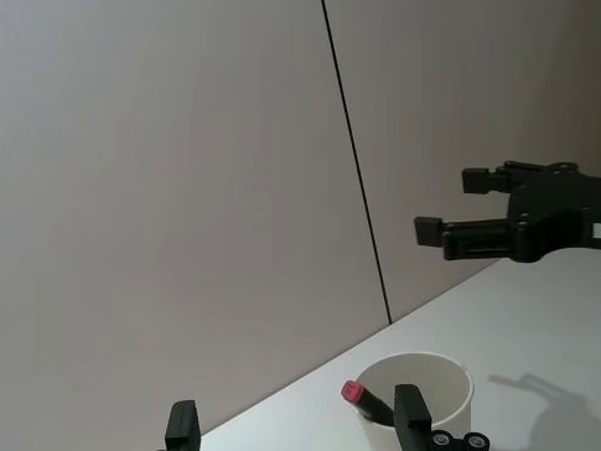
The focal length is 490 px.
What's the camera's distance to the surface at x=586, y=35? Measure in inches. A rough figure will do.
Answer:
30 inches
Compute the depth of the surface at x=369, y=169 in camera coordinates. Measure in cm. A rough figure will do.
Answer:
59 centimeters
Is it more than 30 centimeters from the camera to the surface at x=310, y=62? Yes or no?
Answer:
yes
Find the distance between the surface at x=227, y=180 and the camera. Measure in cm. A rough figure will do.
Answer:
50 centimeters
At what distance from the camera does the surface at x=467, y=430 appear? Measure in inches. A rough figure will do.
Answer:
13 inches
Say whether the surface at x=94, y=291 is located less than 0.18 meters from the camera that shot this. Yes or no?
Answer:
no
